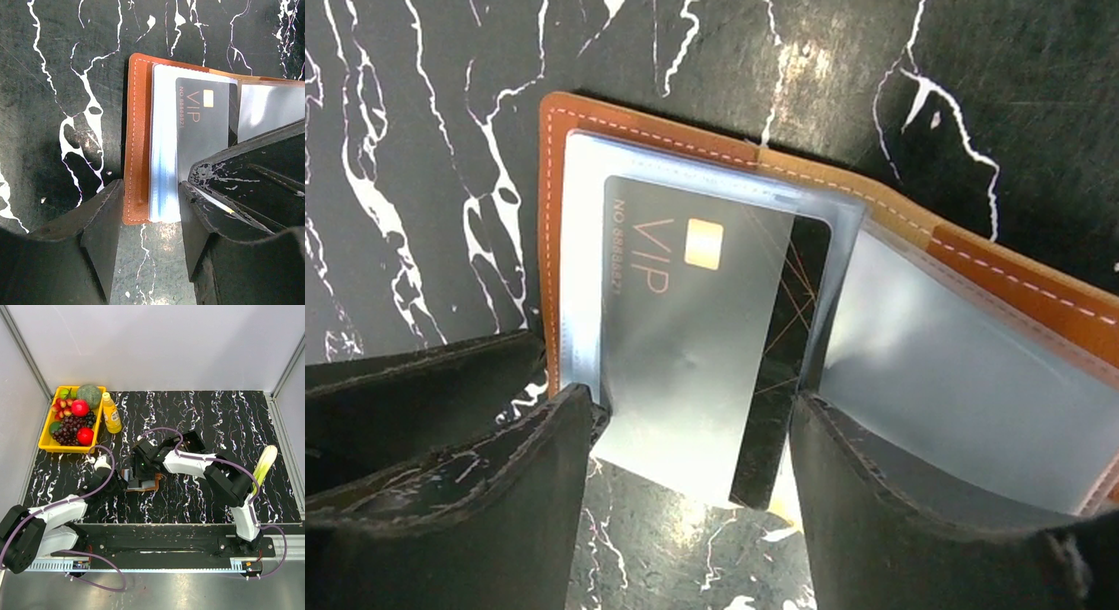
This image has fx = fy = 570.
- the sleeve @ <954, 381> camera distance: 114 millimeters
- lateral gap to the sleeve @ <954, 381>: 53 millimeters to the right
- the holder @ <1042, 301> distance (gripper tips): 83 millimeters
